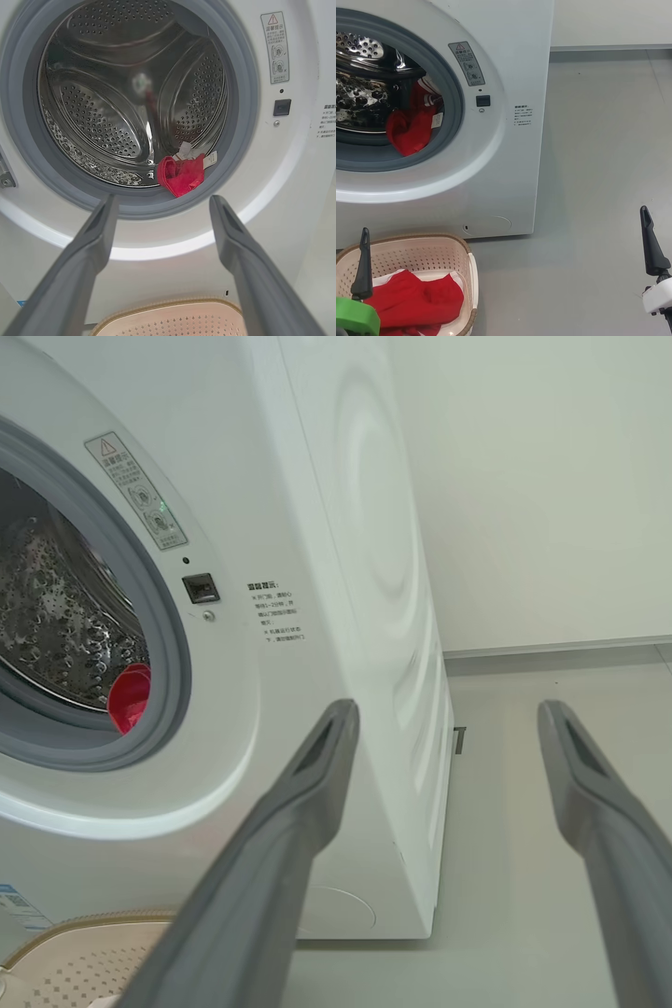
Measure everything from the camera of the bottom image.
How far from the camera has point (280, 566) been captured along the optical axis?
11.80 inches

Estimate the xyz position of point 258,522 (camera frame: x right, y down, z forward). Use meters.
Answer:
(-0.045, -0.090, 0.288)

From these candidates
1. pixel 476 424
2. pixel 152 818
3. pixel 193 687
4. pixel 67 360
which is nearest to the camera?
pixel 67 360

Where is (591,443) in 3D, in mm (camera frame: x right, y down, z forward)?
(399, -365, 650)

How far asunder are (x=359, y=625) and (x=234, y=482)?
136mm

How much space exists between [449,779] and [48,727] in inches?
20.53

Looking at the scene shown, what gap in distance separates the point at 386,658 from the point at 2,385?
1.046ft

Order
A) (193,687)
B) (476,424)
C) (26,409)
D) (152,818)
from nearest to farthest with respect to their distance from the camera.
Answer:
(26,409)
(193,687)
(152,818)
(476,424)

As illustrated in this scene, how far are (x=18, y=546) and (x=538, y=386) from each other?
28.37 inches

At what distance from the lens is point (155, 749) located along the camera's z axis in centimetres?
44.8

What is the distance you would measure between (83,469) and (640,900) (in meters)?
0.369

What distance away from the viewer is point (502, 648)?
0.904m

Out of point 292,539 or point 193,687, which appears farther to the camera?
point 193,687

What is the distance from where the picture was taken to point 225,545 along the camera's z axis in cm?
30.1

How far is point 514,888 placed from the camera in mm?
533

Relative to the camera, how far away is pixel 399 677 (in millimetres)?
468

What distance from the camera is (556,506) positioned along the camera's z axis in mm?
720

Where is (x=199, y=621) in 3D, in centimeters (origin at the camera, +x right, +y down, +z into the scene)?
(-9.7, -3.7, 36.1)

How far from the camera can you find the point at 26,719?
516 mm

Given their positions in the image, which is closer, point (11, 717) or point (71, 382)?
point (71, 382)

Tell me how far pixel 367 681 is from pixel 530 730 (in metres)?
0.521

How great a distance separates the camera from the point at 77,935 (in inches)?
20.53

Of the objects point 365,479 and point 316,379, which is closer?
point 316,379
